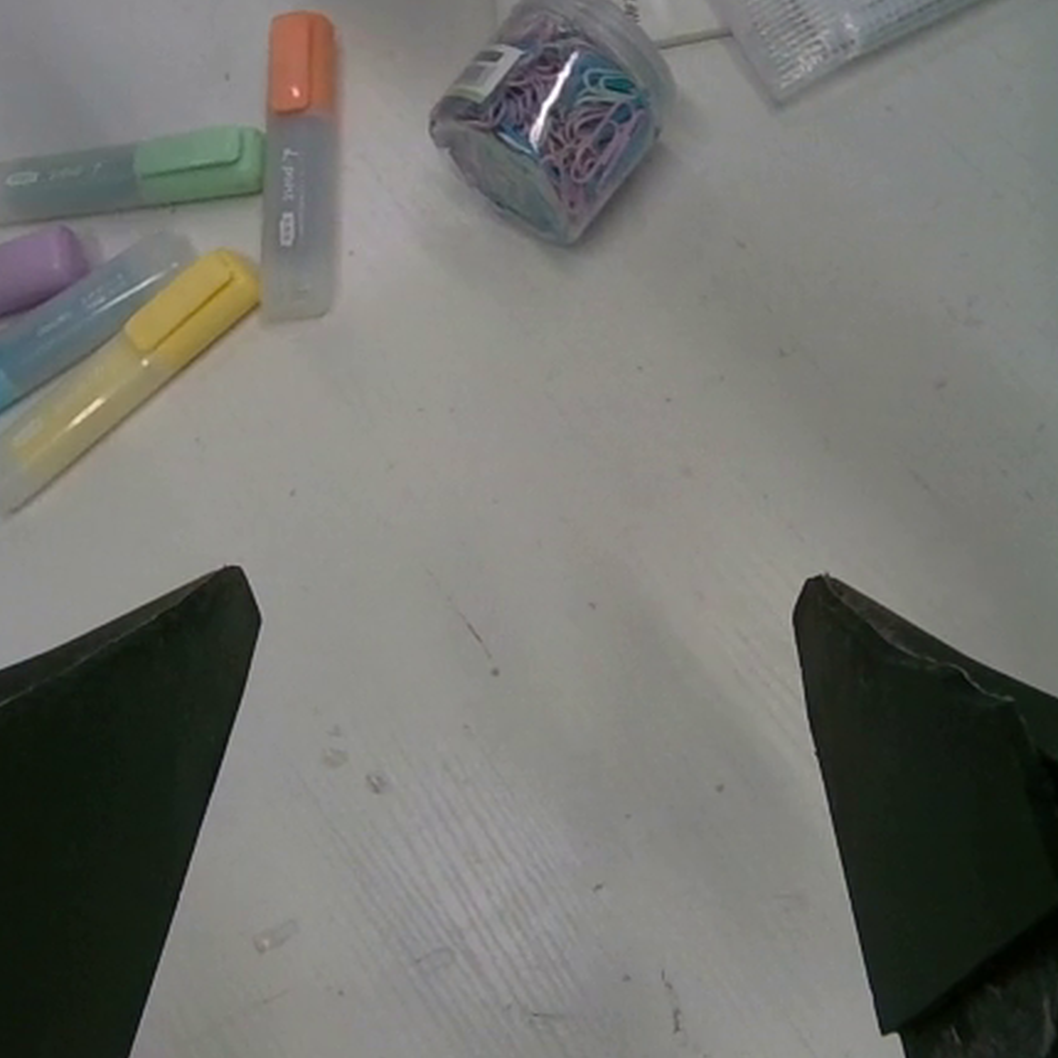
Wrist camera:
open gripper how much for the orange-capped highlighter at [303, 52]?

1.0 in

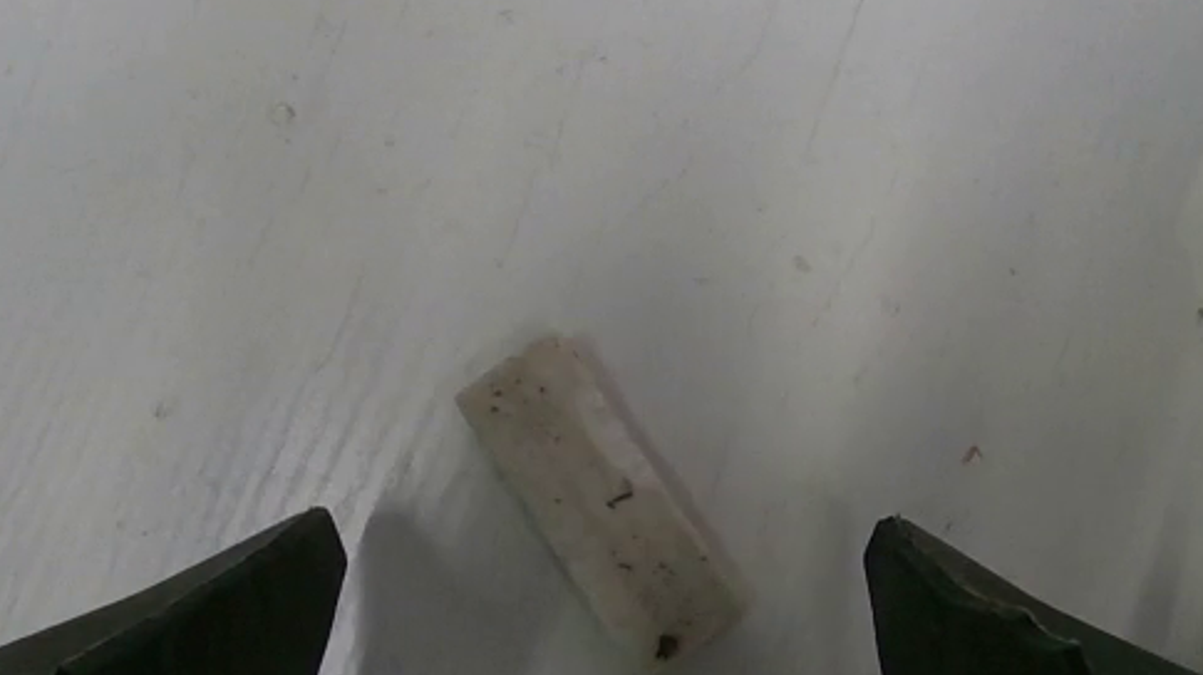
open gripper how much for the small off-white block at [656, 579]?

0.8 in

